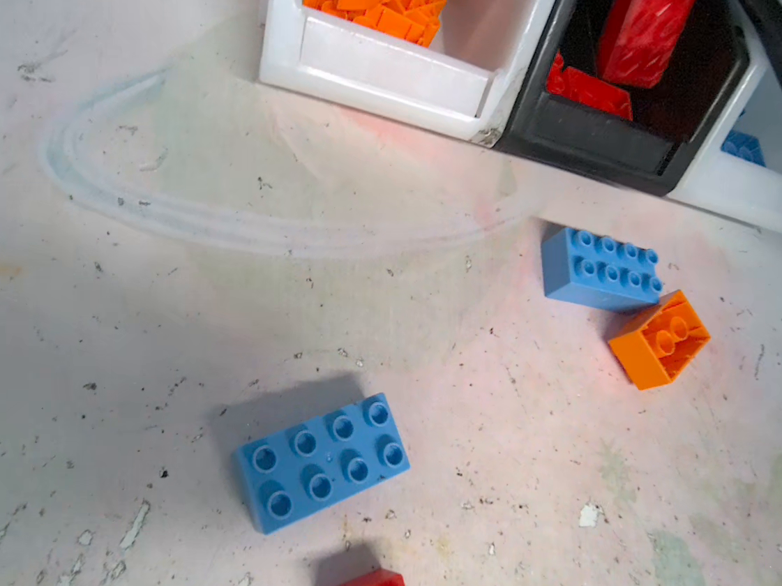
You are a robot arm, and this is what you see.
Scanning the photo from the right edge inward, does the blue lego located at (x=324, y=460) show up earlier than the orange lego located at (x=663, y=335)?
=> No.
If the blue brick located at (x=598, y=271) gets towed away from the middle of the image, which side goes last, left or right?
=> Left.
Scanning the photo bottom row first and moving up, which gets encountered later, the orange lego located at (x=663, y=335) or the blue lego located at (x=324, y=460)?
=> The orange lego.
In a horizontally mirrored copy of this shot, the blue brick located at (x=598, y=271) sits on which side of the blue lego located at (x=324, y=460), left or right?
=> Left.
